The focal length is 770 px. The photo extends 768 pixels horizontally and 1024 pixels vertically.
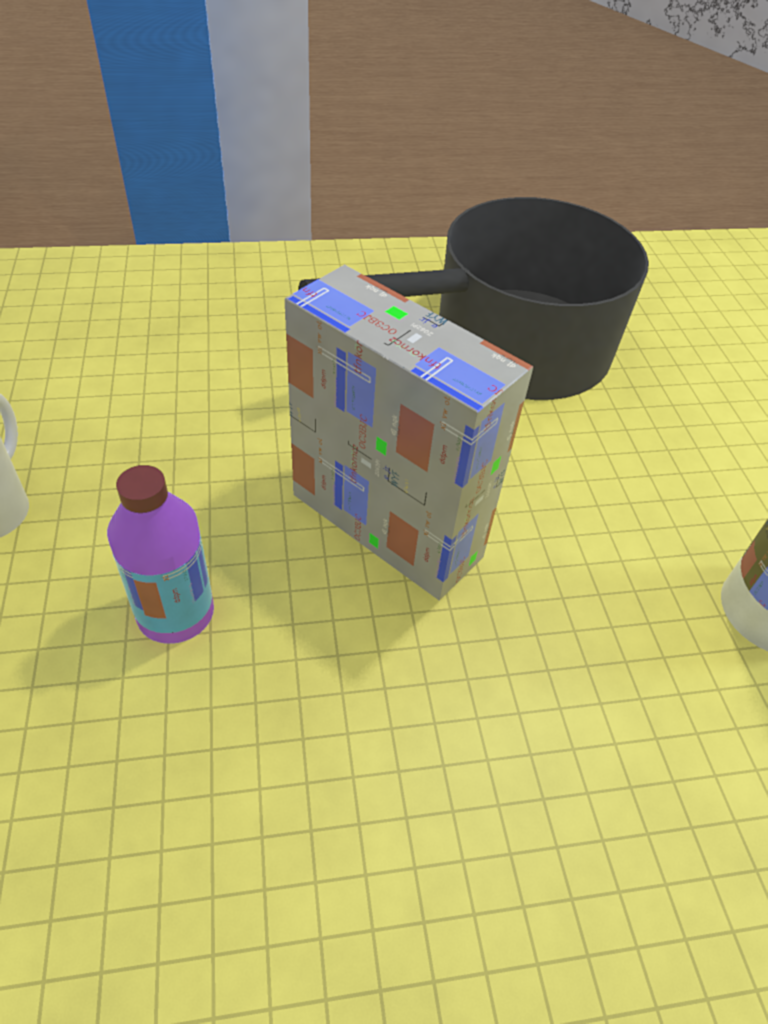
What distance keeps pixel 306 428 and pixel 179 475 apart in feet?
0.502

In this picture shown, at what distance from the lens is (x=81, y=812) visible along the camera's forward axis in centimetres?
49.3

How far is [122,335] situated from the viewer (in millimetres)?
812

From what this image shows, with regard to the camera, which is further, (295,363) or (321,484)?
(321,484)

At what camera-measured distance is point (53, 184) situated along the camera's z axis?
94.23 inches

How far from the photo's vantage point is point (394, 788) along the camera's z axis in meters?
0.515

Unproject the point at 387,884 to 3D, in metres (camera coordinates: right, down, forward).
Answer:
(0.002, 0.231, 0.476)

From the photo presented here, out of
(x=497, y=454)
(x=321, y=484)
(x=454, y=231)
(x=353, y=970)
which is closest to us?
(x=353, y=970)

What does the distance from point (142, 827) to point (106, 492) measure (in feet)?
0.972

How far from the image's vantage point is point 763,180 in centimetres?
270.1

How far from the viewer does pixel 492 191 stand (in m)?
2.531

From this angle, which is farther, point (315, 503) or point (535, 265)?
point (535, 265)

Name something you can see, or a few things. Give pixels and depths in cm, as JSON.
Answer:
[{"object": "bottle", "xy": [160, 557], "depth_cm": 49.9}]

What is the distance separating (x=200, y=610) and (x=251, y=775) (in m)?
0.125

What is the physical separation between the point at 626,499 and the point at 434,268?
0.400 meters

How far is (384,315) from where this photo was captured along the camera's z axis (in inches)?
20.40

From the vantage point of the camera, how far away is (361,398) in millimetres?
531

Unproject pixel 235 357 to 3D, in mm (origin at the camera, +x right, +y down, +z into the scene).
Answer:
(-155, -161, 799)
